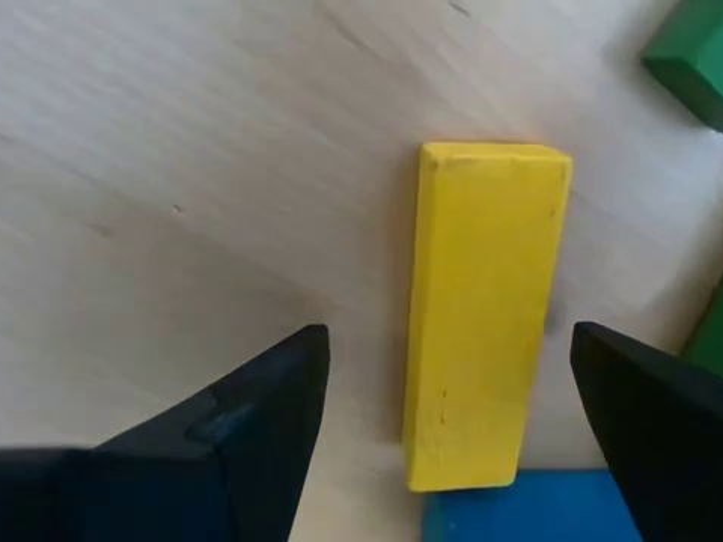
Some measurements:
- Lining up with the yellow bar — what's the left/right and up/down move for the gripper?
- right by 0.6 cm, then up by 1.5 cm
- What's the camera depth reading for the yellow bar?
- 9.3 cm
